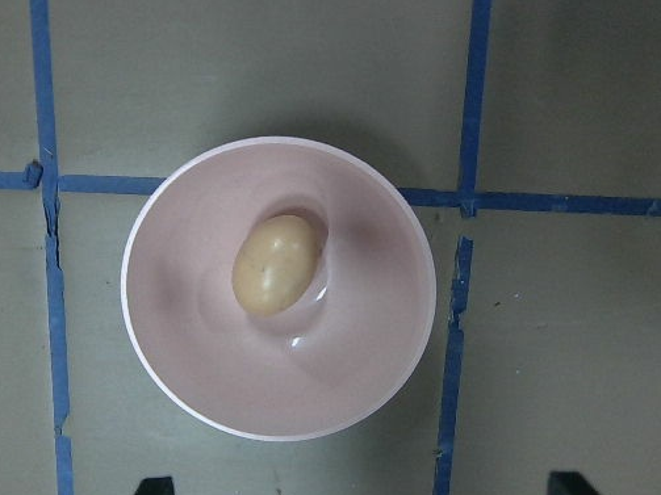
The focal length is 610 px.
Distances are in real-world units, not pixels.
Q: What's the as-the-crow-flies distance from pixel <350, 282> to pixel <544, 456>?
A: 17 cm.
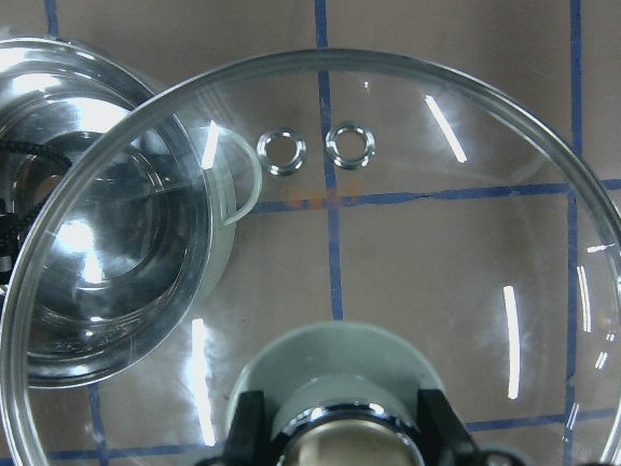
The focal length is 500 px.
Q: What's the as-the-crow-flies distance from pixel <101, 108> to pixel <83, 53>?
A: 8 cm.
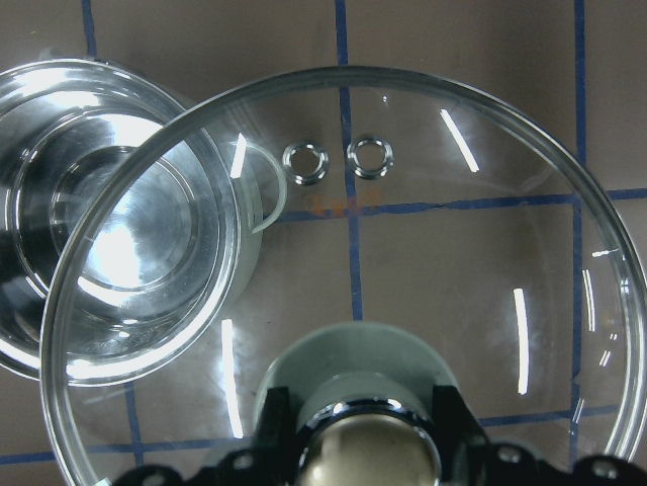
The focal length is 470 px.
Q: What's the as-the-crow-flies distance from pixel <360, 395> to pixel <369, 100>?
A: 37 cm.
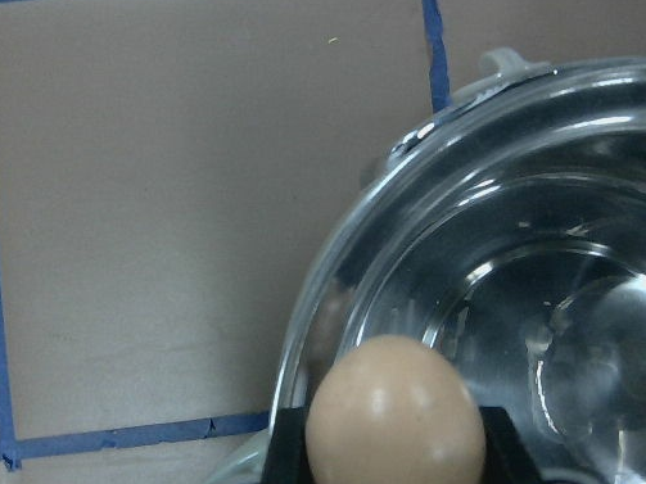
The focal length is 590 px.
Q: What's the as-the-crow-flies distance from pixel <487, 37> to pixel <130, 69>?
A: 19 cm.
